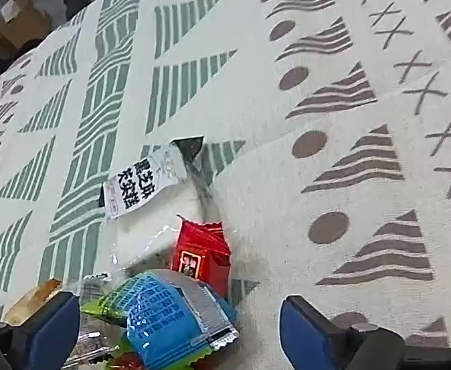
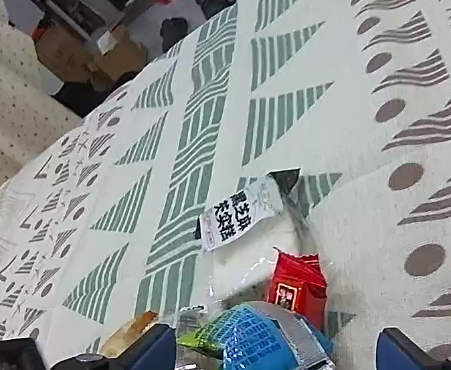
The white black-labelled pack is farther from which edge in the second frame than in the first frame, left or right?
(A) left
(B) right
A
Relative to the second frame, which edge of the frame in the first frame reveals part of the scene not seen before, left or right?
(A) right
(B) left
A
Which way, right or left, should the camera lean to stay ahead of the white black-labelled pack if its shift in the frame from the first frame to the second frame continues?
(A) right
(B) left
A
